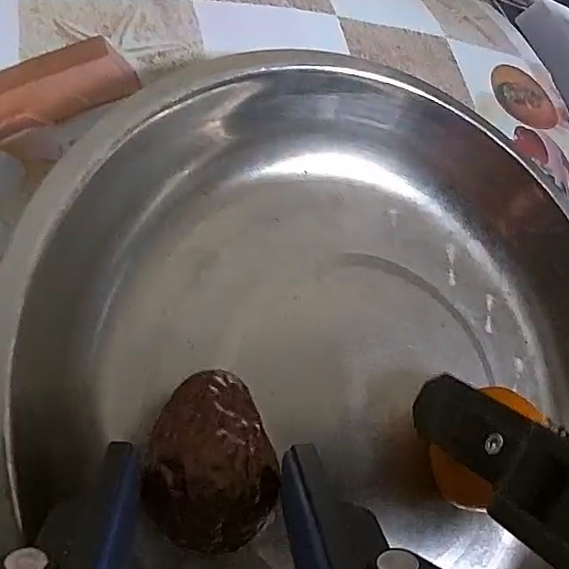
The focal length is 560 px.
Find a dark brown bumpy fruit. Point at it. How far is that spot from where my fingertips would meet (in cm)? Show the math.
Where the fingertips would meet: at (203, 456), depth ≈ 13.1 cm
Dark brown bumpy fruit: at (213, 472), depth ≈ 12.2 cm
Ahead = object depth - fingertip depth = 12.2 - 13.1 = -0.9 cm
Right of the fingertips ≈ 0.2 cm
Down from the fingertips ≈ 0.2 cm
Total distance = √(ahead² + right² + down²) = √((-0.9)² + 0.2² + 0.2²) = 0.9 cm
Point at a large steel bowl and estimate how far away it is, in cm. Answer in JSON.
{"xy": [285, 183], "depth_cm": 18.2}
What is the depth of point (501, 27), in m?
0.264
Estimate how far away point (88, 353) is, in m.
0.140
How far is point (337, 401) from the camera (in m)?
0.166
